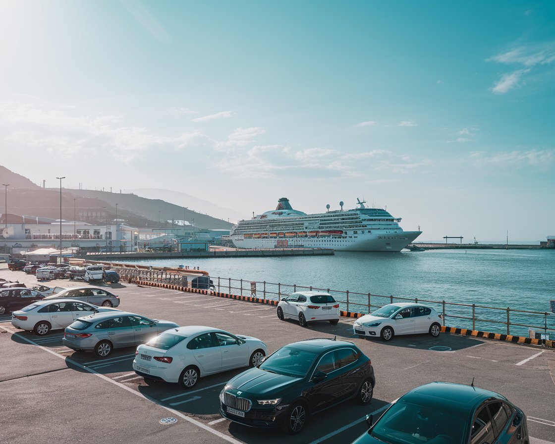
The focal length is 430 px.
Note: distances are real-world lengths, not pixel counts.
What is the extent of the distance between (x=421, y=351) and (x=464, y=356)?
1.38m

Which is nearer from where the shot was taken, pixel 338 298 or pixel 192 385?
pixel 192 385

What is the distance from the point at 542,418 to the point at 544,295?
51.6 meters

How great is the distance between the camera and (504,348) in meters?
16.0

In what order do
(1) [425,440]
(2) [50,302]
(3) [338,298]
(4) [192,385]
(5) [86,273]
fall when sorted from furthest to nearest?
(3) [338,298] > (5) [86,273] > (2) [50,302] > (4) [192,385] > (1) [425,440]

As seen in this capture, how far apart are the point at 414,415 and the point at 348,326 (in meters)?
14.7

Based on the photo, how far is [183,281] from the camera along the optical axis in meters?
40.1

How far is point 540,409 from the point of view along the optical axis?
379 inches

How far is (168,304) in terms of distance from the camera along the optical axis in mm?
26984

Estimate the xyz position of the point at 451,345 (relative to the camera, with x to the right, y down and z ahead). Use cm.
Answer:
(665, 472, 1634)

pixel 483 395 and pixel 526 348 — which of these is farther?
pixel 526 348

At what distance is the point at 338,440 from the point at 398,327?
9.64 m

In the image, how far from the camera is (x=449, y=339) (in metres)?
17.6

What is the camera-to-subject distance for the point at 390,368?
12844 millimetres

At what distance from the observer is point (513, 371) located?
1270 centimetres

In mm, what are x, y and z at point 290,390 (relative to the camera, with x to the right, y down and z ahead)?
(253, 3240, 8242)

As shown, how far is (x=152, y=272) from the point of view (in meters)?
46.5

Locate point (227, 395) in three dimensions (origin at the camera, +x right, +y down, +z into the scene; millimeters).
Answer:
(-991, 3421, 8430)

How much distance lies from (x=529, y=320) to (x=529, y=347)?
24.0 m

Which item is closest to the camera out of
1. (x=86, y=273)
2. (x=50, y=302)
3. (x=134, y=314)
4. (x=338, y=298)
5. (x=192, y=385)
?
(x=192, y=385)

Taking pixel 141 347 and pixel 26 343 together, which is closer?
pixel 141 347

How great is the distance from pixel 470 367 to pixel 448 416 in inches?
329

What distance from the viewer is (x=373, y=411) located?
30.9 feet
